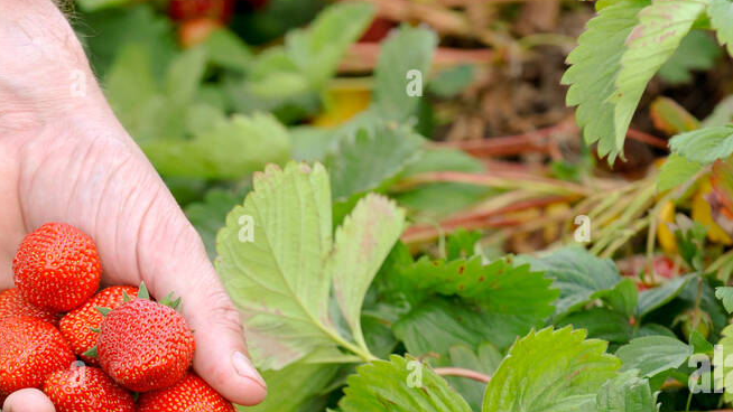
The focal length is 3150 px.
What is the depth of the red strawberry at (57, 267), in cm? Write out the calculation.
Edge pixels: (57, 222), (57, 313)
Real size ≈ 3.0 cm
Size in the image = 313 − 222 = 91 px
Depth = focal length × real size ÷ size in the image = 3150 × 3.0 ÷ 91 = 103.8 cm
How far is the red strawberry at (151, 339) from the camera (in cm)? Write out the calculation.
Edge pixels: (96, 345), (195, 345)
Real size ≈ 3.1 cm
Size in the image = 195 − 96 = 99 px
Depth = focal length × real size ÷ size in the image = 3150 × 3.1 ÷ 99 = 98.6 cm
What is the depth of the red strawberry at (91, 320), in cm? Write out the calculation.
Edge pixels: (132, 286), (77, 356)
Real size ≈ 2.9 cm
Size in the image = √((132 − 77)² + (356 − 286)²) = 89 px
Depth = focal length × real size ÷ size in the image = 3150 × 2.9 ÷ 89 = 102.6 cm
